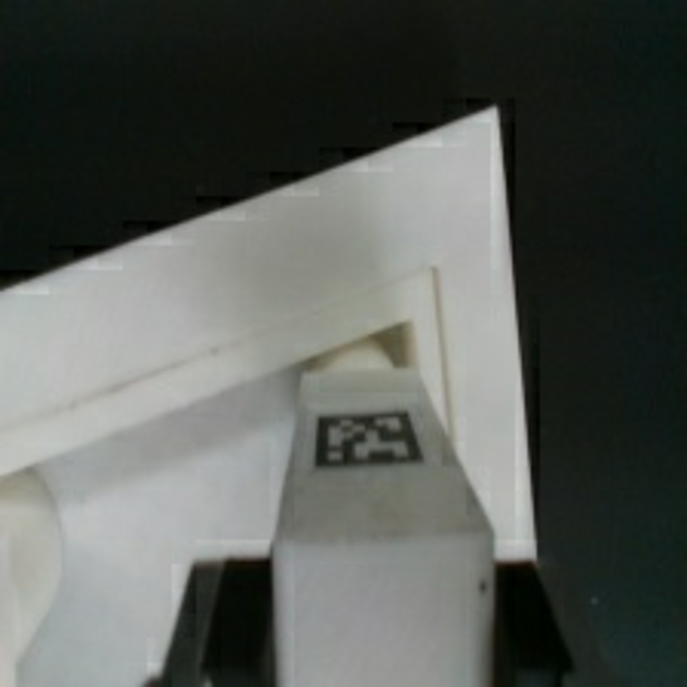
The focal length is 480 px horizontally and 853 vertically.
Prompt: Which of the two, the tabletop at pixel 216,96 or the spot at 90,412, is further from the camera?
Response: the tabletop at pixel 216,96

